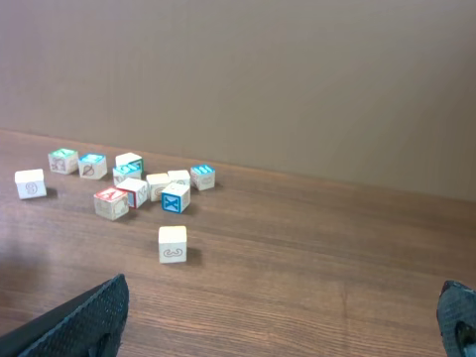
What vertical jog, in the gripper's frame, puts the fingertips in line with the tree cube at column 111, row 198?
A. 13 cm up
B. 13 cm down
B. 13 cm down

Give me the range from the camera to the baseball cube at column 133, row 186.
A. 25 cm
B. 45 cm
B. 45 cm

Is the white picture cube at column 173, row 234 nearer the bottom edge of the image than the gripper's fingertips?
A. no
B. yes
A. no

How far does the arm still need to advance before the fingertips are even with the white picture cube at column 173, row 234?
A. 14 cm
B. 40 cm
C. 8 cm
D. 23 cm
D. 23 cm

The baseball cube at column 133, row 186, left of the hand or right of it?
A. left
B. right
A. left

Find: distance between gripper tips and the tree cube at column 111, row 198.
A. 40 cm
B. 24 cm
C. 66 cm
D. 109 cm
A. 40 cm

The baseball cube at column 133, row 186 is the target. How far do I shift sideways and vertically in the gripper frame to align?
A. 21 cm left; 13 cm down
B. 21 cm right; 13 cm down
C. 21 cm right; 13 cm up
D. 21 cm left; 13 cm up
A. 21 cm left; 13 cm down

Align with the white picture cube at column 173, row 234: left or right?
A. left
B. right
A. left

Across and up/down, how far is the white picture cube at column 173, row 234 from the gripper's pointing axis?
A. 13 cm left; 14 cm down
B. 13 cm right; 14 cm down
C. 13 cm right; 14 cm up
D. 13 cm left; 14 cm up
A. 13 cm left; 14 cm down

